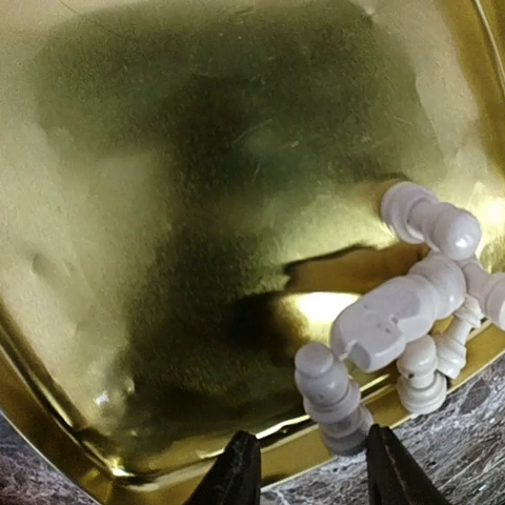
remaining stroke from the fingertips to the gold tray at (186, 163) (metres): 0.015
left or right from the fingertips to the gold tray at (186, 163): left
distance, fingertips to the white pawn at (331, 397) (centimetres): 2.3
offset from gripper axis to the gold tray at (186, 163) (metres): 0.029 left, 0.074 up
